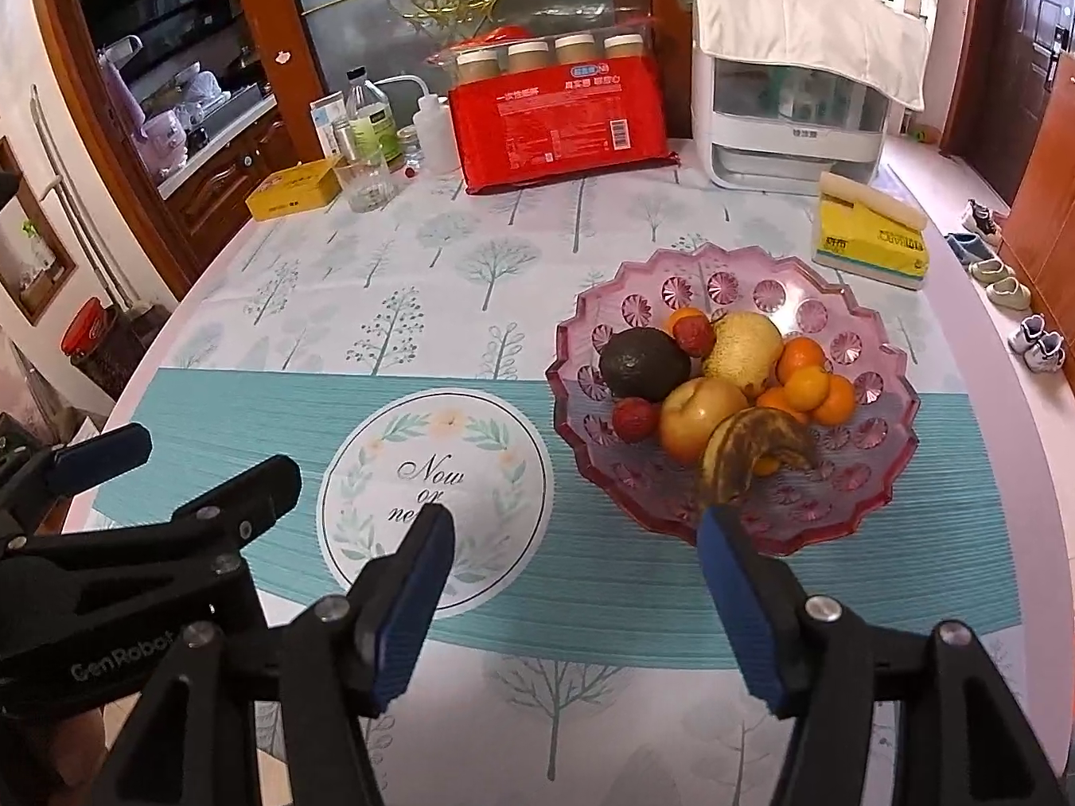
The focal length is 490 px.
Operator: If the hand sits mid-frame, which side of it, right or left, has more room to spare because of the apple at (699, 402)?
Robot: left
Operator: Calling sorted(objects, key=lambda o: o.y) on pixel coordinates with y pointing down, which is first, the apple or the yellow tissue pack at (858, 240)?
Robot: the yellow tissue pack
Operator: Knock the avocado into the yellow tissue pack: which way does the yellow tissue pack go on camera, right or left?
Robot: right
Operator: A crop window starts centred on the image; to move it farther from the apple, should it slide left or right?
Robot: left
